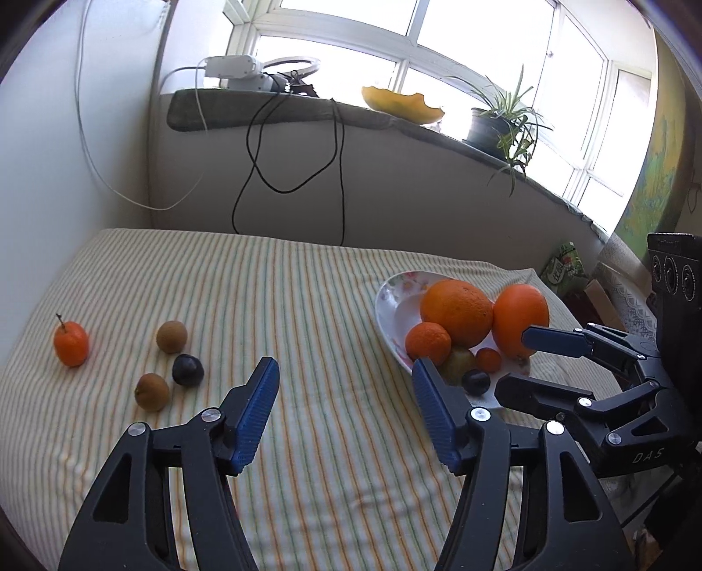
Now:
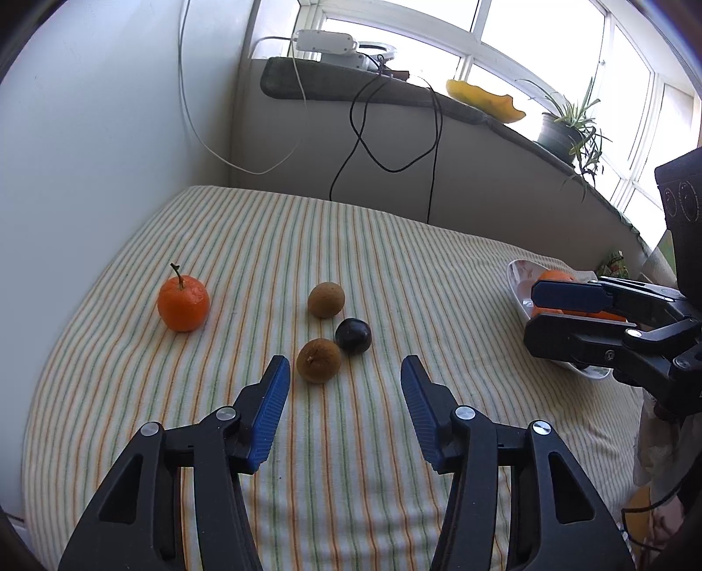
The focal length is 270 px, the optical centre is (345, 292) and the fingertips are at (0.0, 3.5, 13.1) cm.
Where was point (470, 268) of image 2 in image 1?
[350, 287]
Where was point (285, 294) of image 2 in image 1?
[145, 333]
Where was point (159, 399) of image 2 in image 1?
[54, 421]
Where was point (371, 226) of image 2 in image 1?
[244, 255]
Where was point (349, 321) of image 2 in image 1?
[181, 357]
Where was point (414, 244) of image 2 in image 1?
[285, 269]
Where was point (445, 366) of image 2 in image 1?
[280, 399]
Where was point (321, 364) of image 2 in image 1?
[146, 396]
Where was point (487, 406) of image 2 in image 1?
[320, 444]
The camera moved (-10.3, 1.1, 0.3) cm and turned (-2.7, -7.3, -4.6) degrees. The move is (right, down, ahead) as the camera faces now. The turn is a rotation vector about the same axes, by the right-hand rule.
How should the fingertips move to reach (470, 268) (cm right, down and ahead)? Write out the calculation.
Match in image 1: (350, 287)
Lens distortion: too large to triangulate
Depth by eye ≈ 29.4 cm
Right of the camera ≈ 14.8 cm
Down from the camera ≈ -2.9 cm
Offset = (right, down, depth) - fingertips = (14.8, -2.9, 29.4) - (0.0, 3.5, 13.1) = (14.8, -6.4, 16.3) cm
Between the fingers? no
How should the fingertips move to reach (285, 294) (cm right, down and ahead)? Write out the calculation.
Match in image 1: (145, 333)
Lens distortion: too large to triangulate
Depth by eye ≈ 20.2 cm
Right of the camera = (x - centre x) * depth / focal length = (285 - 345) * 20.2 / 270 = -4.5 cm
Down from the camera = (y - centre y) * depth / focal length = (294 - 292) * 20.2 / 270 = 0.1 cm
Offset = (right, down, depth) - fingertips = (-4.5, 0.1, 20.2) - (0.0, 3.5, 13.1) = (-4.5, -3.4, 7.1) cm
Between the fingers? no
